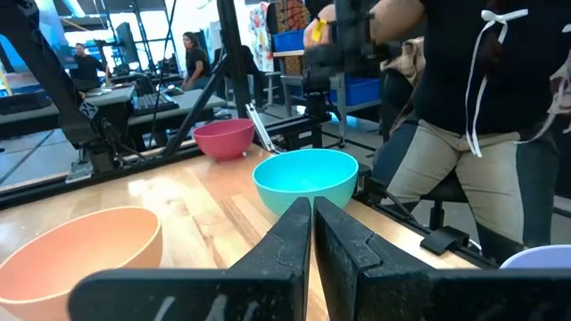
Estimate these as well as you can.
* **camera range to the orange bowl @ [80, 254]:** 0.339 metres.
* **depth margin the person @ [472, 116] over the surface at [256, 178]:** 0.143 metres.
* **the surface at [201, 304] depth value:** 0.035 metres.
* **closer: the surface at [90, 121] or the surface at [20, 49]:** The surface at [20, 49].
